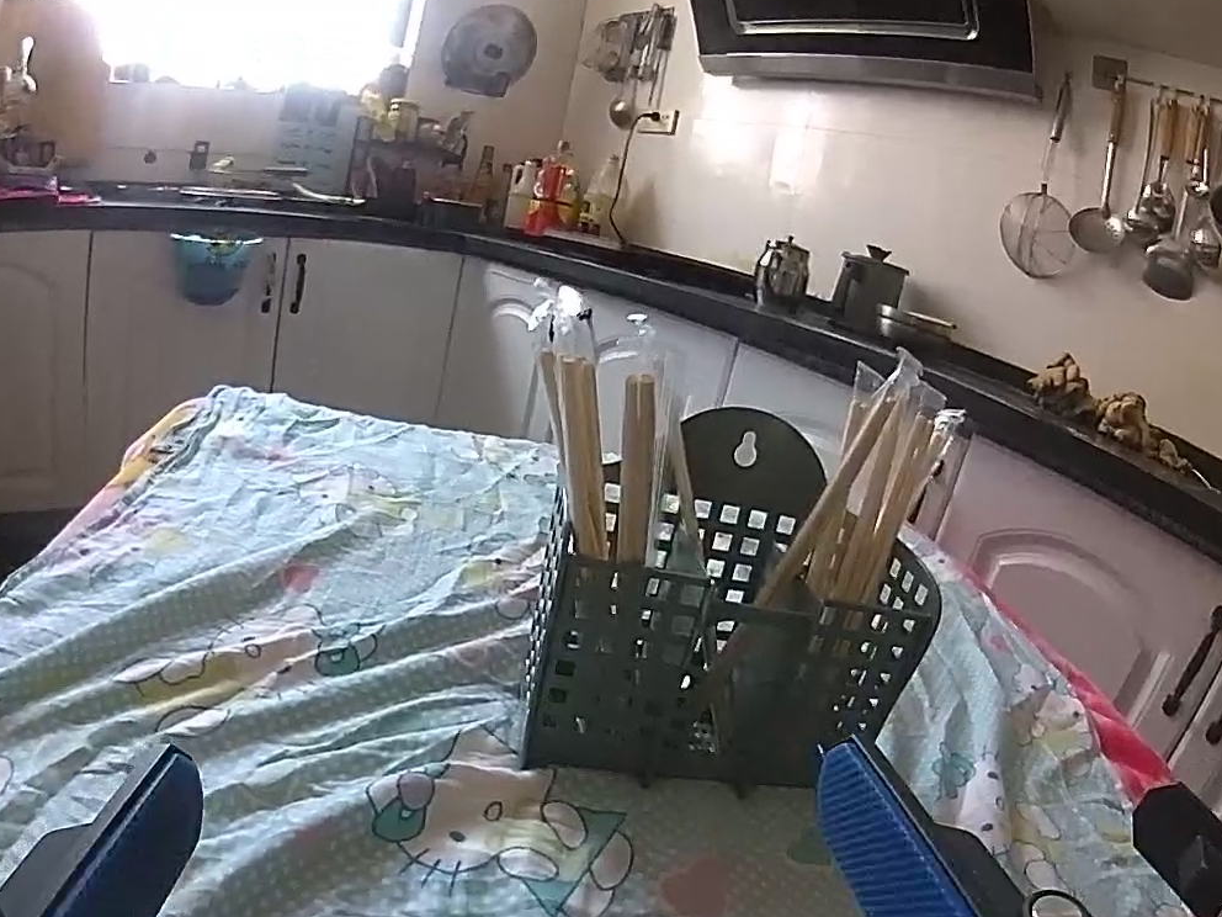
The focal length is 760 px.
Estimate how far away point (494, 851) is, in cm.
28.1
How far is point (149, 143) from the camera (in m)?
1.623
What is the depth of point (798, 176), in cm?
148.3
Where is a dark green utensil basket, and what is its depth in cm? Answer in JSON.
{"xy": [626, 640], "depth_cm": 30.7}
